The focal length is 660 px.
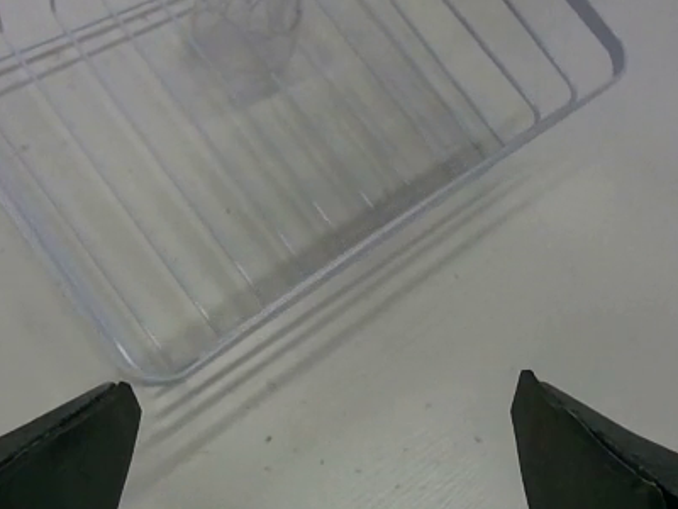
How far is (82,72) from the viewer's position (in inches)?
15.73

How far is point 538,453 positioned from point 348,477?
0.791 ft

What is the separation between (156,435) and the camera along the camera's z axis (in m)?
0.33

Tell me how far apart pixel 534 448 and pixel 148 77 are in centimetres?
35.3

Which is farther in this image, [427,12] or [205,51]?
[427,12]

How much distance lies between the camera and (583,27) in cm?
52.5

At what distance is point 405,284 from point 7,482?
0.32 m

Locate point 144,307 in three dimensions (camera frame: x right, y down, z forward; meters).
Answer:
(-0.104, 0.029, 0.356)

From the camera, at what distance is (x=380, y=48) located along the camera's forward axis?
0.46m

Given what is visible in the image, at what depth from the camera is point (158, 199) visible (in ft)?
1.25

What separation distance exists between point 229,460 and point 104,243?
13.6cm

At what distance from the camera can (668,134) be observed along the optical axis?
1.663ft

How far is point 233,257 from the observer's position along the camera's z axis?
0.38m

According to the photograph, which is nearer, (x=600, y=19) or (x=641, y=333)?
(x=641, y=333)

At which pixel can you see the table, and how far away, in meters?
(361, 486), 0.349 meters

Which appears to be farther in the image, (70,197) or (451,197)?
(451,197)

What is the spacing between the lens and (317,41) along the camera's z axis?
0.45m

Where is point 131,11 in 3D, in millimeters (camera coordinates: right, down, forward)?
(-128, -149, 424)
